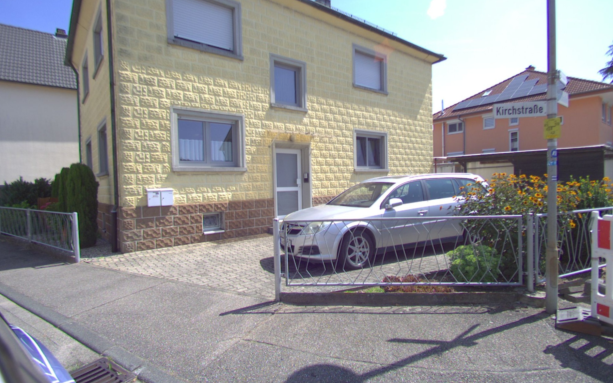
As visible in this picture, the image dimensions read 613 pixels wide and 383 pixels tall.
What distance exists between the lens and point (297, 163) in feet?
33.1

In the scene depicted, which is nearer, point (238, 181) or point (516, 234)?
point (516, 234)

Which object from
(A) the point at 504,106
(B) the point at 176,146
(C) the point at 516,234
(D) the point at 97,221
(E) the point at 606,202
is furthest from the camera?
(D) the point at 97,221

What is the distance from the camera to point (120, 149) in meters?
6.82

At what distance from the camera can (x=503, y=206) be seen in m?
4.46

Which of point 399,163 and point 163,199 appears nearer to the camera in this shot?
point 163,199

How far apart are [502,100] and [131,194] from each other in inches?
269

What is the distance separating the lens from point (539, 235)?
12.0ft

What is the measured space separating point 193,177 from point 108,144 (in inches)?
94.3

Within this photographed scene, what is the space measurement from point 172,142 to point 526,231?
692cm

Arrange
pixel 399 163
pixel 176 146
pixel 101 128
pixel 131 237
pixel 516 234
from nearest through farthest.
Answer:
1. pixel 516 234
2. pixel 131 237
3. pixel 176 146
4. pixel 101 128
5. pixel 399 163

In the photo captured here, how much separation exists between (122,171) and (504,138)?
92.3 ft

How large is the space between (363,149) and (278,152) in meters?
3.75

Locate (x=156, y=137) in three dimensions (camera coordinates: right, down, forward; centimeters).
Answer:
(-335, -116, 720)

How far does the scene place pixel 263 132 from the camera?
8959 millimetres

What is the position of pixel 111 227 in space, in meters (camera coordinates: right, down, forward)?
(-4.72, 0.84, 7.79)

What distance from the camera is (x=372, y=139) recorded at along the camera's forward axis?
12440mm

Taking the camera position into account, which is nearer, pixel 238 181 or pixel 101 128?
pixel 238 181

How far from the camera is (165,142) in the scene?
7.35 meters

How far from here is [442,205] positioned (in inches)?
234

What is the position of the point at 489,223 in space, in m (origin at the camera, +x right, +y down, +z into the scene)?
(2.57, 0.44, 4.63)

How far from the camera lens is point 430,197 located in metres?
7.15

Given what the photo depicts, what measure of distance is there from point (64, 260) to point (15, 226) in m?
5.50
